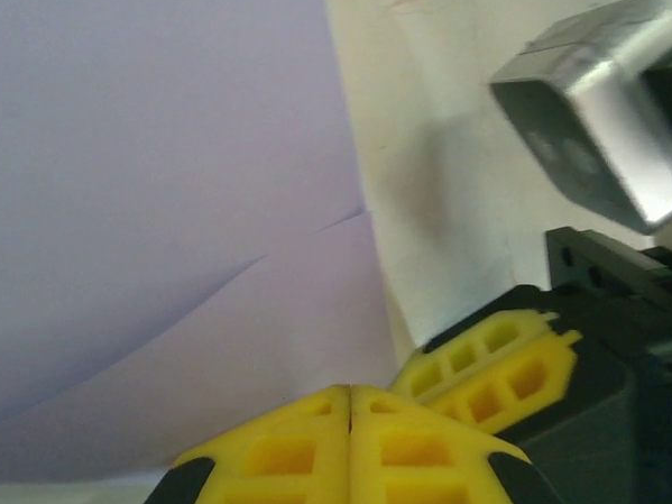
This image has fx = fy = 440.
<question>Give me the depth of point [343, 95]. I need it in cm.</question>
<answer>approx. 10.6 centimeters</answer>
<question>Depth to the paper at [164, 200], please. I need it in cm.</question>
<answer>approx. 8.2 centimeters</answer>
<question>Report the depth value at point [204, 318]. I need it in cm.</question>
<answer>approx. 9.0 centimeters</answer>
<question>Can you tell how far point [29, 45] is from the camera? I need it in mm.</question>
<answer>approx. 66 millimeters</answer>
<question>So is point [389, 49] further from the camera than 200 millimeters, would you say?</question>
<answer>nope</answer>
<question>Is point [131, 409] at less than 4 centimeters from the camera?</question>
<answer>nope</answer>
